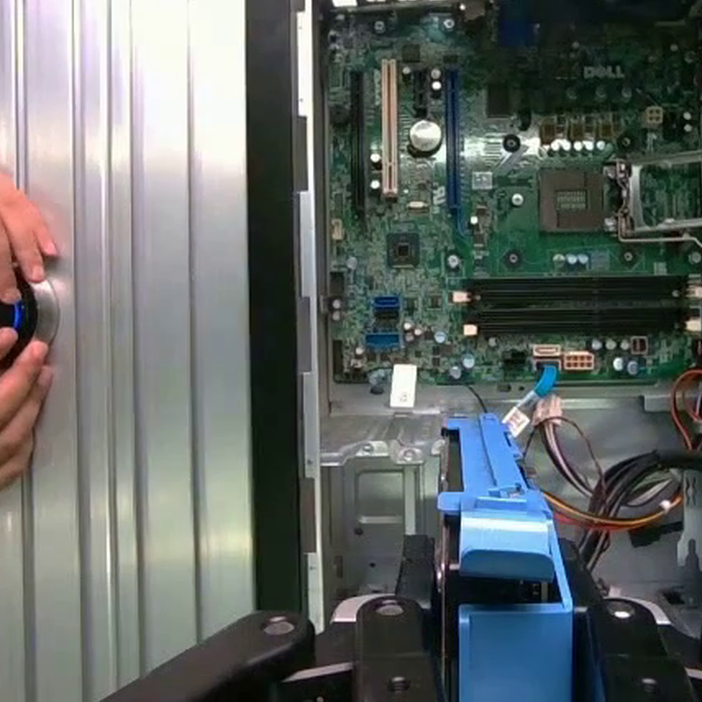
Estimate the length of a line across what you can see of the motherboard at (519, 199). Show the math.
Real span ≈ 21.9 cm
Endpoints: (519, 43), (519, 381)
Span in pixels = 381 - 43 = 338 px
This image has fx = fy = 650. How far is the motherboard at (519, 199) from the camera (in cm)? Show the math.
Depth = focal length * real span / span in pixels = 650 * 21.9 / 338 = 42.1 cm
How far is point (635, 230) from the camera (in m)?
0.411
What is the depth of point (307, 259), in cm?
27.1
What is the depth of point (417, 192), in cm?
42.0
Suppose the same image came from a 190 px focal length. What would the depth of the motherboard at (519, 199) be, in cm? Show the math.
Depth = focal length * real span / span in pixels = 190 * 21.9 / 338 = 12.3 cm
